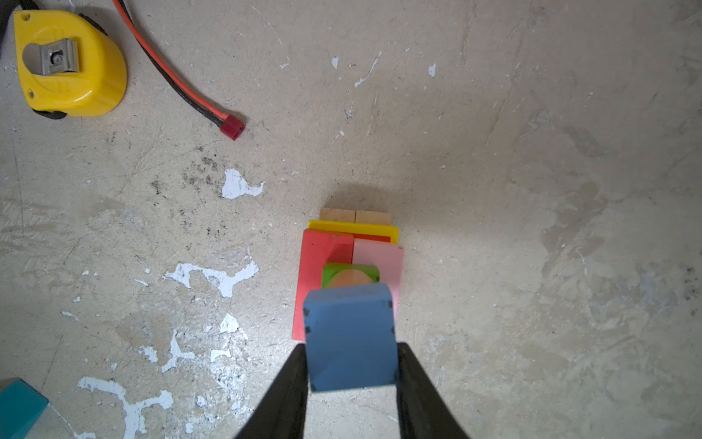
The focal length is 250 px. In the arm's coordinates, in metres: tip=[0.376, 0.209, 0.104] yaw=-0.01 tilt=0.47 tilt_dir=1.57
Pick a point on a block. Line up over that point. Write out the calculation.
Block: at (349, 334)
Where the gripper would land: (347, 359)
Offset right in the image ≈ 0.001 m
Offset up in the image ≈ 0.015 m
Image right, in the arm's axes = (cos(yaw), sin(yaw)) = (cos(-0.01), sin(-0.01)) = (1.000, -0.010)
Image up, in the arm's axes = (-sin(yaw), cos(yaw)) = (0.010, 1.000)
Move = offset right × image right + offset up × image up = 0.001 × (1.000, -0.010) + 0.015 × (0.010, 1.000) = (0.001, 0.015) m
New position = tip + move = (0.376, 0.209) + (0.001, 0.015) = (0.377, 0.224) m
Length of the move = √(0.001² + 0.015²) = 0.015 m
Lined up before moving (within 0.02 m)? 0.015 < 0.02, so yes
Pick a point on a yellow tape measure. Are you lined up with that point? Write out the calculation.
Yellow tape measure: at (68, 64)
Where the gripper would land: (347, 359)
Offset right in the image ≈ -0.171 m
Offset up in the image ≈ 0.140 m
Image right, in the arm's axes = (cos(yaw), sin(yaw)) = (cos(-0.01), sin(-0.01)) = (1.000, -0.010)
Image up, in the arm's axes = (-sin(yaw), cos(yaw)) = (0.010, 1.000)
Move = offset right × image right + offset up × image up = -0.171 × (1.000, -0.010) + 0.140 × (0.010, 1.000) = (-0.170, 0.142) m
New position = tip + move = (0.376, 0.209) + (-0.170, 0.142) = (0.206, 0.351) m
Length of the move = √((-0.170)² + 0.142²) = 0.222 m
Lined up (within 0.02 m)? 0.222 ≥ 0.02, so no
